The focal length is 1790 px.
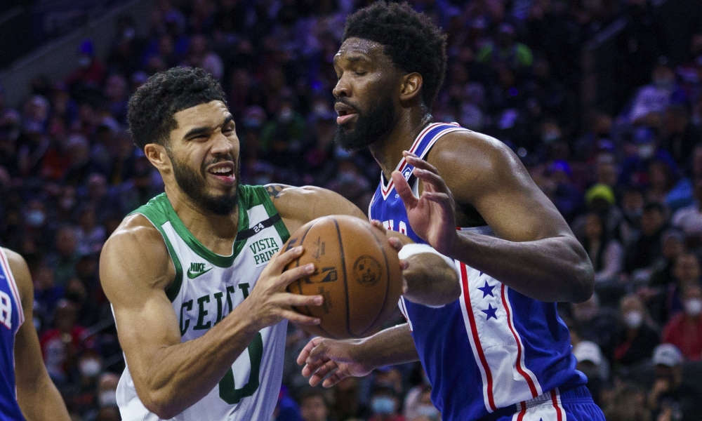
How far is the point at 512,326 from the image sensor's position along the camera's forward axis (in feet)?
20.7

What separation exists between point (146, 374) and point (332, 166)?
49.6ft

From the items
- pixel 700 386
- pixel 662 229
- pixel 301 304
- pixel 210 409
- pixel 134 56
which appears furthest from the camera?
pixel 134 56

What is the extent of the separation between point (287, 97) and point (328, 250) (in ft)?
60.6

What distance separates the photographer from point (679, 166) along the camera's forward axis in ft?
63.4

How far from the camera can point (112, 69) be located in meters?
27.8

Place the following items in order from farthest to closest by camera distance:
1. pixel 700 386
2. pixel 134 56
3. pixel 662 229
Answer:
pixel 134 56 → pixel 662 229 → pixel 700 386

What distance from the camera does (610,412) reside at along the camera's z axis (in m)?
12.1

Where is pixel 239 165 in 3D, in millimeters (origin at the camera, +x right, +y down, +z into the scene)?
(-473, -193, 7617)

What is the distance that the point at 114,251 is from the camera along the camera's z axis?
6.87m

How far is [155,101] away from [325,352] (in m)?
1.27

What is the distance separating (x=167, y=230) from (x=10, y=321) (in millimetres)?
813

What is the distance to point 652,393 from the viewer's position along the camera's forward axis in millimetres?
13352

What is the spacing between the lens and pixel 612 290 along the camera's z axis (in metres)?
16.0

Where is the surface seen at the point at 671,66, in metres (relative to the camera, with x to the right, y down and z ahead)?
(4.28, -1.93, 23.91)

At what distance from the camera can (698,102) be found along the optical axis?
2016cm

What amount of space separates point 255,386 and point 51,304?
39.0ft

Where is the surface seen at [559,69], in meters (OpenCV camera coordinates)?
(2.84, -1.92, 24.39)

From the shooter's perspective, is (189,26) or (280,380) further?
(189,26)

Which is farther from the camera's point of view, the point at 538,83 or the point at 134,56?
the point at 134,56

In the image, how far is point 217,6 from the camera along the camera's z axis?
29.7 meters

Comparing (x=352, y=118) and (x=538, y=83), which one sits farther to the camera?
(x=538, y=83)

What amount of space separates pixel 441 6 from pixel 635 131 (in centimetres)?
621
